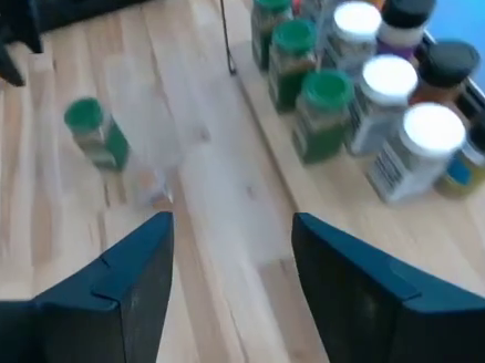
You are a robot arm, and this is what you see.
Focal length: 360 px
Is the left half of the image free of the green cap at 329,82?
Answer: yes
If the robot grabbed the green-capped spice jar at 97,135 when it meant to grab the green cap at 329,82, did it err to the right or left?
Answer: left
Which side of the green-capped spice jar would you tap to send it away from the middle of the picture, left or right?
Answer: right
